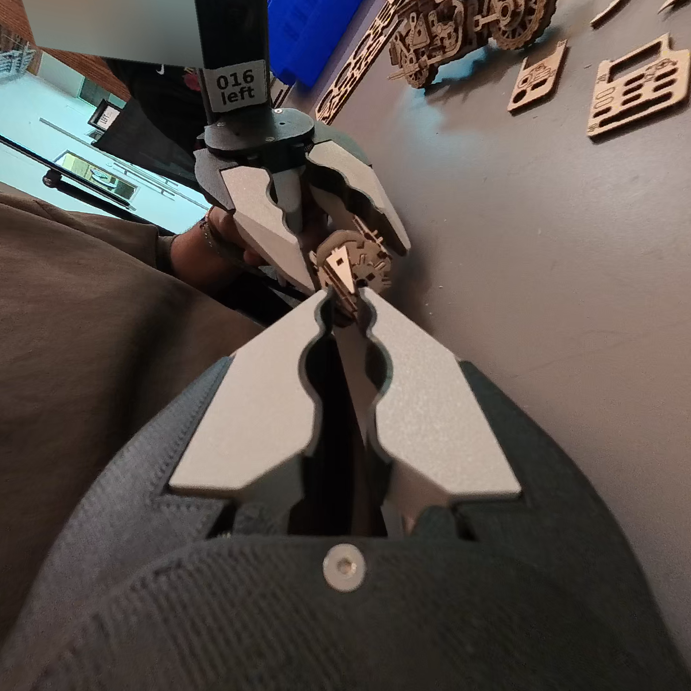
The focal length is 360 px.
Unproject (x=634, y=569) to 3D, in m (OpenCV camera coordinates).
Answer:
(0.043, 0.033, 0.056)

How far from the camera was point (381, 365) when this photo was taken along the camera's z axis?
101mm

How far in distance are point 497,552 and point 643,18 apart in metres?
0.201

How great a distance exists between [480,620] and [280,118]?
0.887 feet

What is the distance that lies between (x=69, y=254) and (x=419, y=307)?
0.909 feet

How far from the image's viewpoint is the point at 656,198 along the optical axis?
109 mm

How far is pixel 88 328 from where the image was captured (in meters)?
0.239

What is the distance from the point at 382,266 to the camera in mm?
158

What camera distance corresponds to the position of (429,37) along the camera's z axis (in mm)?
209

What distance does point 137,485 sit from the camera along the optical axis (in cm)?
6.6

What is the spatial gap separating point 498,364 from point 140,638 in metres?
0.125

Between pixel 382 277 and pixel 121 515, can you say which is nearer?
pixel 121 515

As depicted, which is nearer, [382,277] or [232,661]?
[232,661]

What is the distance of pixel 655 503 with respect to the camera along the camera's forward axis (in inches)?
3.53

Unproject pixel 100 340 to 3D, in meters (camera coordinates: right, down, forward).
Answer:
(-0.161, -0.005, 0.238)

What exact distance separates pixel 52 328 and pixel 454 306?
245 millimetres

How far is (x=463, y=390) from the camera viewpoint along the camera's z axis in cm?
8.6

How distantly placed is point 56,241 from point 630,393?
0.368 m

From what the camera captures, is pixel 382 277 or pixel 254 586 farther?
pixel 382 277

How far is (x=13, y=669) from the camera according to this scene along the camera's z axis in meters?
0.047

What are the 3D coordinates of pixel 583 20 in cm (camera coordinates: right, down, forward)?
(11.0, -15.1, 15.3)
